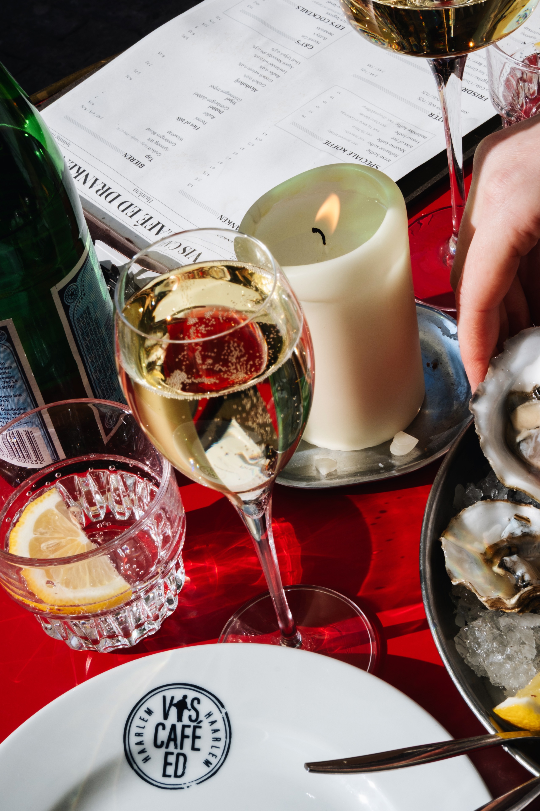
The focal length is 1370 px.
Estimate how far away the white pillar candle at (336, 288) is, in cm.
63.0
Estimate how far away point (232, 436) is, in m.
0.47
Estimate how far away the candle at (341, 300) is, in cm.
63.0
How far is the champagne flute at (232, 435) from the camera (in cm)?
50.4
